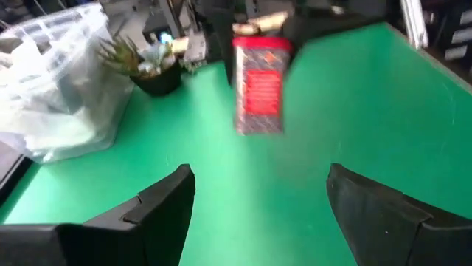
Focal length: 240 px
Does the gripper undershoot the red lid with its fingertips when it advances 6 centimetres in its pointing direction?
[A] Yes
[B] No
[A]
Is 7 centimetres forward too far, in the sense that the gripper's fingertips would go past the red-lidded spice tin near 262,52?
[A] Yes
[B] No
[B]
